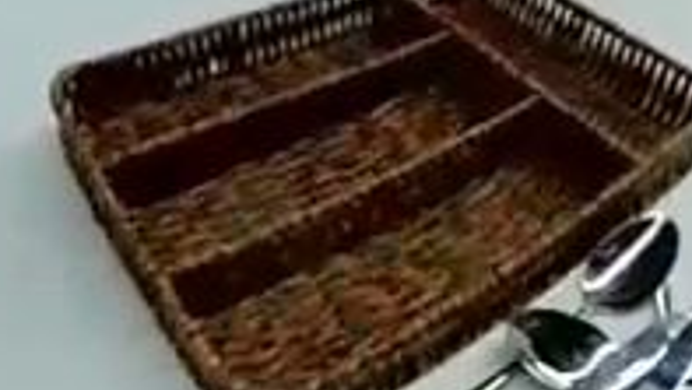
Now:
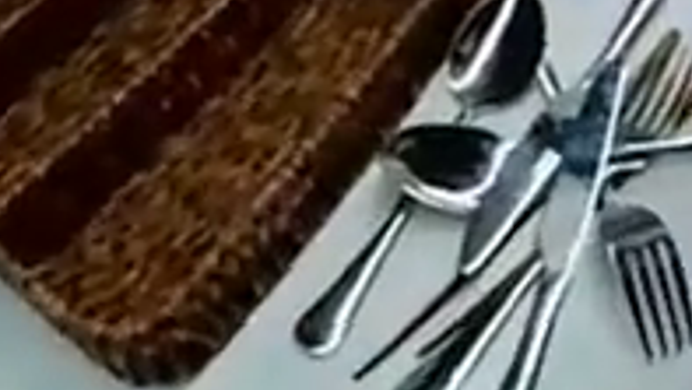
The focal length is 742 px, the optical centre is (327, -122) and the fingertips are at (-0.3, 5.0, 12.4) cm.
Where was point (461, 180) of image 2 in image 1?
[564, 363]
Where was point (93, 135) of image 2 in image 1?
[282, 234]
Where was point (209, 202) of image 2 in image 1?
[352, 315]
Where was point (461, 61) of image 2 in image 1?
[598, 265]
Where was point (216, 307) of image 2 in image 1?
out of view
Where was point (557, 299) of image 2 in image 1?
out of view
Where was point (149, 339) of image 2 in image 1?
out of view
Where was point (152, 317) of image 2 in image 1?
out of view
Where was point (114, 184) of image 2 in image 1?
[279, 276]
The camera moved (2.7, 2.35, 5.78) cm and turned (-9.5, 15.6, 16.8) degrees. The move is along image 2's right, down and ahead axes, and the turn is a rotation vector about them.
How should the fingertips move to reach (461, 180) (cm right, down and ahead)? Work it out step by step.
Match in image 1: (564, 363)
Lens distortion: too large to triangulate
Depth by eye ≈ 27.8 cm
Right of the camera ≈ 5.4 cm
Down from the camera ≈ 12.2 cm
Offset = (right, down, depth) − fingertips = (5.4, 12.2, 27.8) − (-0.3, 5.0, 12.4) = (5.7, 7.2, 15.4) cm
Between the fingers? no
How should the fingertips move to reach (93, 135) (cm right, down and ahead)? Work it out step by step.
Match in image 1: (282, 234)
Lens distortion: too large to triangulate
Depth by eye ≈ 28.1 cm
Right of the camera ≈ -9.6 cm
Down from the camera ≈ 10.5 cm
Offset = (right, down, depth) − fingertips = (-9.6, 10.5, 28.1) − (-0.3, 5.0, 12.4) = (-9.3, 5.5, 15.7) cm
Between the fingers? no
